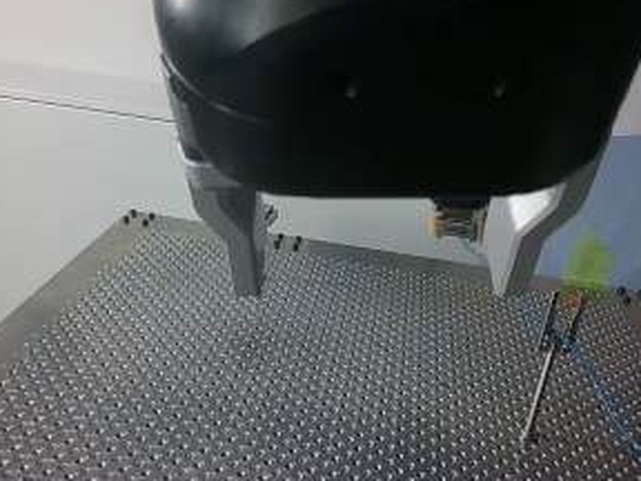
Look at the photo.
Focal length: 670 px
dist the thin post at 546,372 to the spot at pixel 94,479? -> Roughly 16.9 inches in a straight line.
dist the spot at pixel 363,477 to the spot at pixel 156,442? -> Roughly 7.6 inches in a straight line.
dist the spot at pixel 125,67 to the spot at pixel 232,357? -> Roughly 47.9 inches in a straight line.
